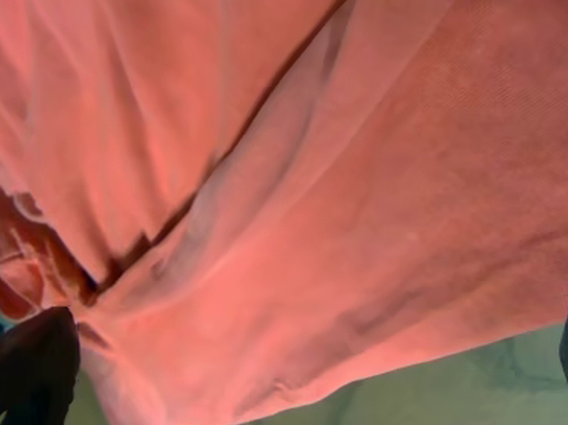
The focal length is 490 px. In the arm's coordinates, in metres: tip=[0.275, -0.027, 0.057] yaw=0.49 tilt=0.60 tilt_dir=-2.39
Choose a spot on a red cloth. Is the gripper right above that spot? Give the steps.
Red cloth: pixel (412, 122)
Going straight down, the gripper lands at: (450, 176)
Error right in the picture ≈ -0.014 m
Error up in the picture ≈ 0.014 m
Picture right, in the arm's axes = (cos(yaw), sin(yaw)) = (cos(0.49), sin(0.49)) = (0.882, 0.471)
Picture up, in the arm's axes = (-sin(yaw), cos(yaw)) = (-0.471, 0.882)
Move = error right × picture right + error up × picture up = -0.014 × (0.882, 0.471) + 0.014 × (-0.471, 0.882) = (-0.019, 0.006) m
New position = tip + move = (0.275, -0.027) + (-0.019, 0.006) = (0.256, -0.021) m
Distance to move = √((-0.019)² + 0.006²) = 0.01992 m
Lined up (within 0.02 m)? 0.01992 < 0.02, so yes
